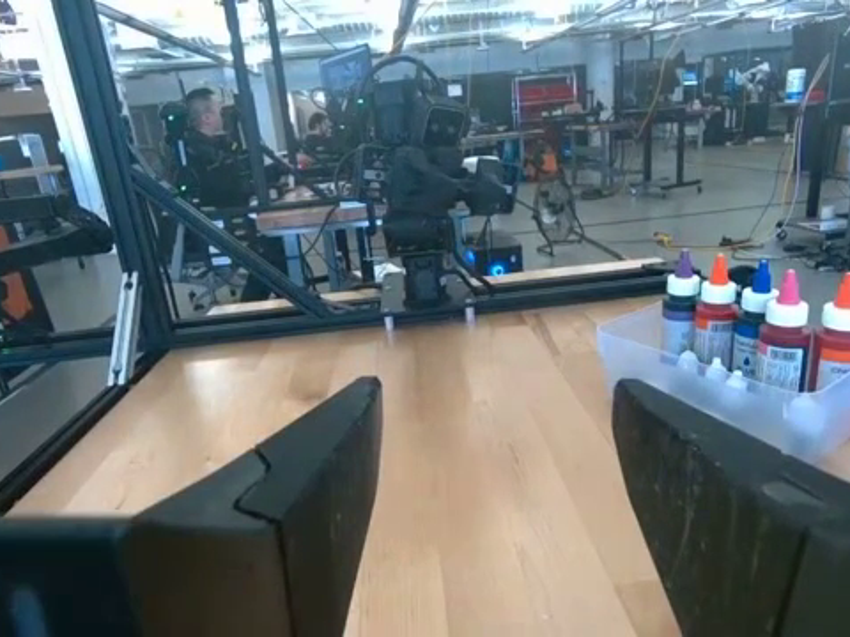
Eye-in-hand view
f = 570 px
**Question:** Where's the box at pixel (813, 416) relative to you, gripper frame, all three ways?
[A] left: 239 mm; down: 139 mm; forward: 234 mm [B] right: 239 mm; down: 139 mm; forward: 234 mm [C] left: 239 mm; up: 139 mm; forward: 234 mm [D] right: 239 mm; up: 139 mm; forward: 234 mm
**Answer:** [B] right: 239 mm; down: 139 mm; forward: 234 mm

